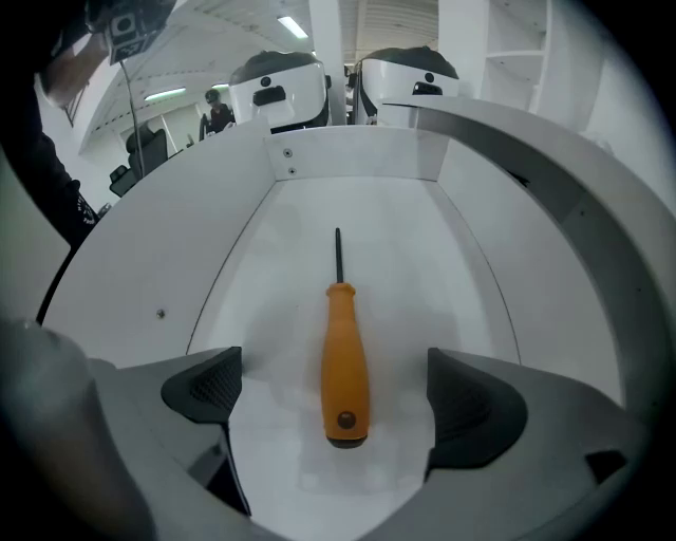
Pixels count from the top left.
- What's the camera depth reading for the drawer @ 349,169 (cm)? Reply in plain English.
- It's about 22.1 cm away.
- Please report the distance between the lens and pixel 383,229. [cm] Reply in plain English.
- Approximately 16.0 cm.
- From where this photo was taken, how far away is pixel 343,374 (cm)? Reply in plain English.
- I'd estimate 7.6 cm.
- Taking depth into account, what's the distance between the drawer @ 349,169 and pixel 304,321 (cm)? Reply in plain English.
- That's roughly 22.5 cm.
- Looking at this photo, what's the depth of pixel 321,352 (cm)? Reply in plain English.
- It's 10.1 cm away.
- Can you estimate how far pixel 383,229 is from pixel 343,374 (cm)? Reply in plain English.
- Roughly 13.6 cm in a straight line.
